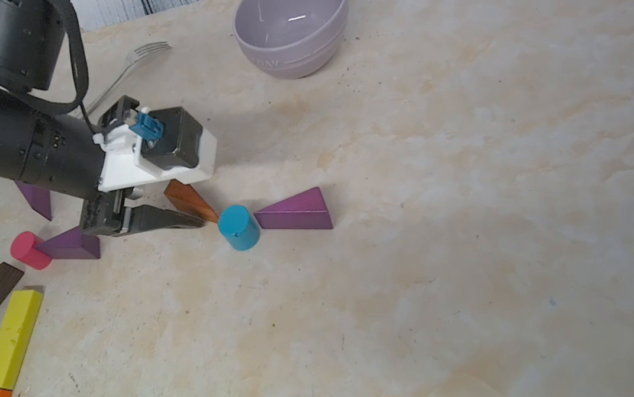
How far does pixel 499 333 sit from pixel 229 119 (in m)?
0.303

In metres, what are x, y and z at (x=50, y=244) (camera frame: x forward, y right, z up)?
(0.363, -0.272, -0.044)

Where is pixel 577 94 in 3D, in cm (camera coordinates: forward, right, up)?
(35.9, 19.9, 7.4)

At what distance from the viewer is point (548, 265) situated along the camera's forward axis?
299 millimetres

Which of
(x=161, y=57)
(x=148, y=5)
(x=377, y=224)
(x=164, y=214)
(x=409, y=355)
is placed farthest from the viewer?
(x=148, y=5)

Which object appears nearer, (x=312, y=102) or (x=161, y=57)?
(x=312, y=102)

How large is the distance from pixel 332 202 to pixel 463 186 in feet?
0.334

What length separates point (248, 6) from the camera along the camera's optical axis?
0.410 meters

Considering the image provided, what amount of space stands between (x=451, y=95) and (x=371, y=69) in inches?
3.14

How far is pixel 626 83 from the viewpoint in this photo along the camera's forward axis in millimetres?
356

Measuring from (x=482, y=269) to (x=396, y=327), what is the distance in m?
0.071

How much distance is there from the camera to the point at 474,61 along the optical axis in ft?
1.297

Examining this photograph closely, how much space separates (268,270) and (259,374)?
0.256 ft

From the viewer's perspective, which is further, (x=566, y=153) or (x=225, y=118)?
(x=225, y=118)

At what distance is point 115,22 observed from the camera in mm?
605

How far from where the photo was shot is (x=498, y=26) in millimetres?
409

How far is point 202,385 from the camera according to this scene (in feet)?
0.968

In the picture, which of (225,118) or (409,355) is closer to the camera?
(409,355)

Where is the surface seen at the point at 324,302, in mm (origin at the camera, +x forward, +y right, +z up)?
(311, 4, -76)

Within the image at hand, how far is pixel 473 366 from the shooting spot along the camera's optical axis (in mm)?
275

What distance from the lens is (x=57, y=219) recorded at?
16.11 inches

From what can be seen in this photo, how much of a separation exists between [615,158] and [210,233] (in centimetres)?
31.5

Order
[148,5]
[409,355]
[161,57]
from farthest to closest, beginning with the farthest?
1. [148,5]
2. [161,57]
3. [409,355]
